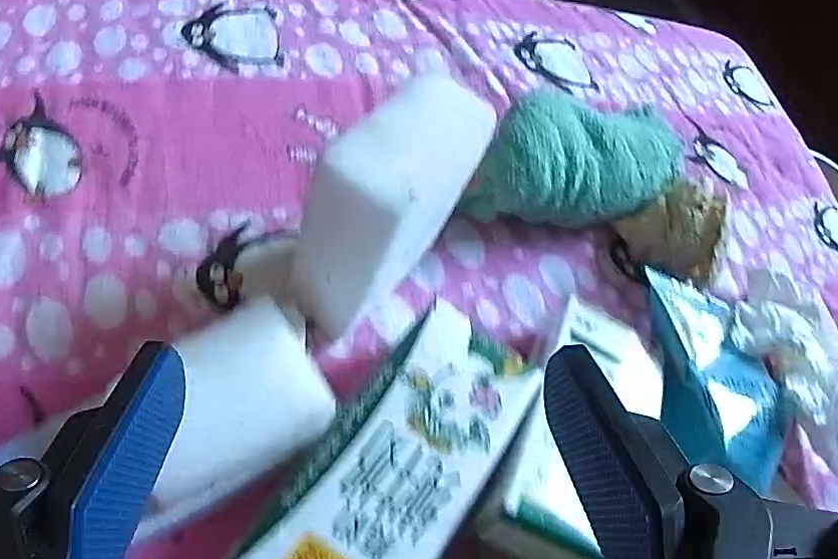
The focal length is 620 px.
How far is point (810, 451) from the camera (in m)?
0.244
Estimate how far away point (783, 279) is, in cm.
27.7
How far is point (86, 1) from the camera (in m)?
0.298
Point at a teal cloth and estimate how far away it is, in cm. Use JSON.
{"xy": [563, 162], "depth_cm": 25.4}
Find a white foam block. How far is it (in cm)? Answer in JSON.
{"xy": [391, 180], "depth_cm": 16.6}
